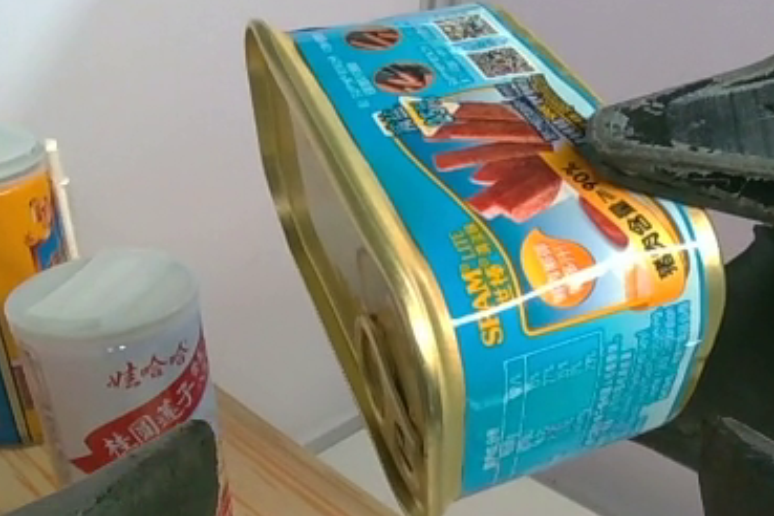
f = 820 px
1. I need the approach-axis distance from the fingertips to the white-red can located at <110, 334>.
3.8 in
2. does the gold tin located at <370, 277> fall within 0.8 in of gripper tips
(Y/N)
N
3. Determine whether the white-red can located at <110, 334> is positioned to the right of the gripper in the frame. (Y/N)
N
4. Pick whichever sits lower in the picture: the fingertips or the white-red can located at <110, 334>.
the fingertips
